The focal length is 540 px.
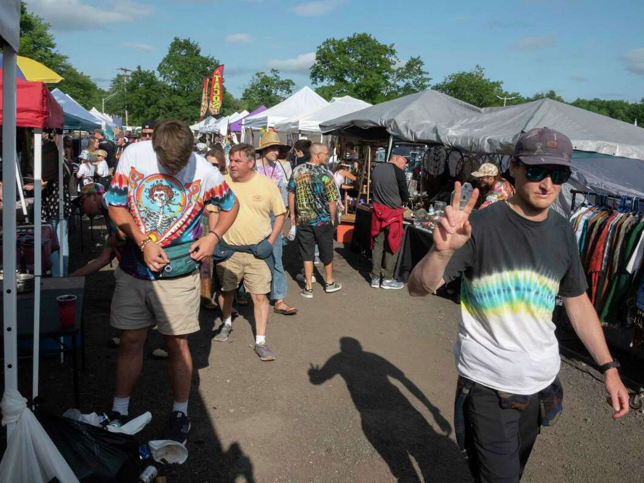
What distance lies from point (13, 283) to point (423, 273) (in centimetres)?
185

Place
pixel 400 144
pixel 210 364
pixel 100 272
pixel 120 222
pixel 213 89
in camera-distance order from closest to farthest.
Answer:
1. pixel 120 222
2. pixel 210 364
3. pixel 100 272
4. pixel 400 144
5. pixel 213 89

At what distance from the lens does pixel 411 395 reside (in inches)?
179

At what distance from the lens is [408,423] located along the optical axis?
13.3 ft

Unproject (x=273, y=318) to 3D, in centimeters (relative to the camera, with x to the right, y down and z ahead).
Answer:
(-57, 90, 630)

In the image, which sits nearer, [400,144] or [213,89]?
[400,144]

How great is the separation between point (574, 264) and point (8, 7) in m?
2.55

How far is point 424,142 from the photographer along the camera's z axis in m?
9.65

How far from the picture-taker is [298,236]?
7.11 metres

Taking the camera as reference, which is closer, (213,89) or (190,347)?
(190,347)

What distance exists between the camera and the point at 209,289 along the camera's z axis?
6480 mm

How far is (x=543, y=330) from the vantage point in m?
2.25

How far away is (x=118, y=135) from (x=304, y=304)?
19568 millimetres

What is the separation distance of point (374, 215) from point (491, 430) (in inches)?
230

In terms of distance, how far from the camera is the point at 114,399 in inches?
134

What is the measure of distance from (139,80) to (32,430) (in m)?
75.1

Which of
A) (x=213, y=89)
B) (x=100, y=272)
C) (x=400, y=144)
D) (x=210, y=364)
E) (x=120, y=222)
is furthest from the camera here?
(x=213, y=89)

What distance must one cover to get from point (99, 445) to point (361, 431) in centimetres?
200

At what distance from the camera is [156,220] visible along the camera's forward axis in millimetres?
3094

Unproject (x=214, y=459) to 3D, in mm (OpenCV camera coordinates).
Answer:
(-685, 1385, 3422)

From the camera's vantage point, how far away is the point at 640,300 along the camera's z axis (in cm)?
464

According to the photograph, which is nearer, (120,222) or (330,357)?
(120,222)

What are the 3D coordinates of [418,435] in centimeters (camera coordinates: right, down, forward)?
(69, 139, 388)
